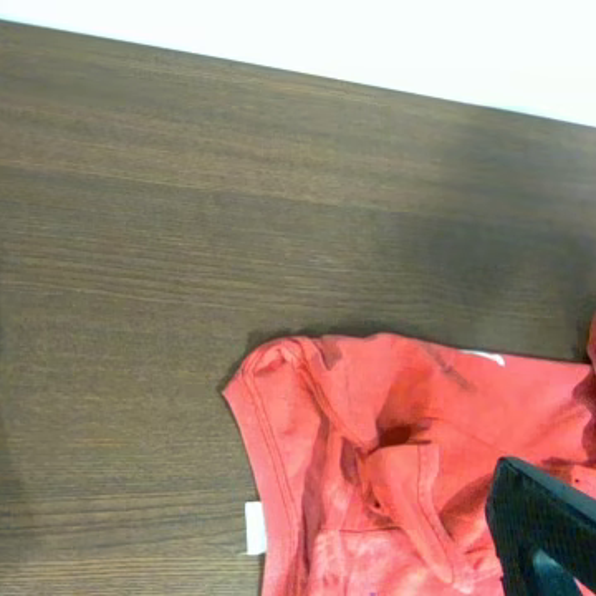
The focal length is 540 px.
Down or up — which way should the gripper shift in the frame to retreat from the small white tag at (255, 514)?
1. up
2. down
1
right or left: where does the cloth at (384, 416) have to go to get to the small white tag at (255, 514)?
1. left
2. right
1
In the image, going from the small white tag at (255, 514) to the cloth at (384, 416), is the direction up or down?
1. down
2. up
2
